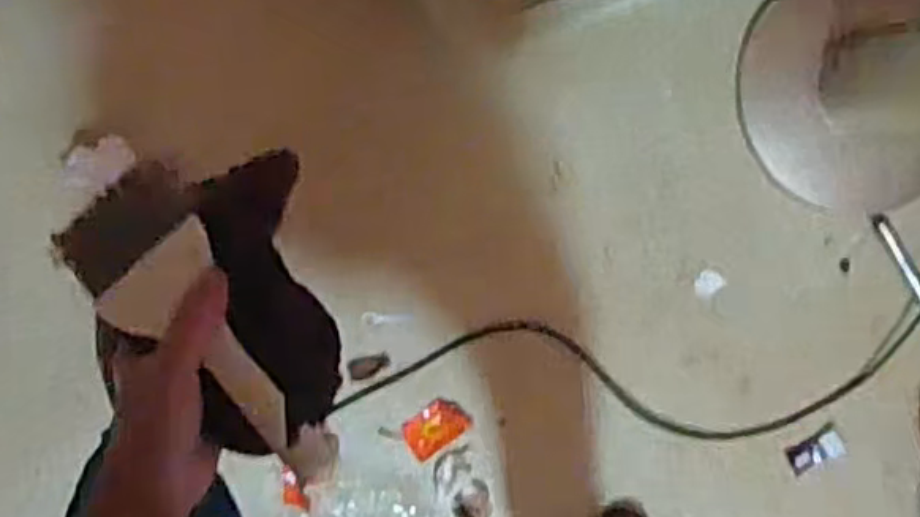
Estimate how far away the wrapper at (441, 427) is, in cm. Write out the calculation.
Opposite edges: (408, 451), (463, 408)
Physical size across the line of sight ≈ 8.2 cm
Apparent size = √((463 − 408)² + (451 − 408)²) = 70 px
Focal length ≈ 960 px
Depth = focal length × physical size / apparent size = 960 × 8.2 / 70 = 112.5 cm
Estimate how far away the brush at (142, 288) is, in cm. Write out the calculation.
Opposite edges: (296, 158), (298, 481)
Physical size across the line of sight ≈ 17.5 cm
Apparent size = √((298 − 296)² + (481 − 158)²) = 323 px
Depth = focal length × physical size / apparent size = 960 × 17.5 / 323 = 52.0 cm
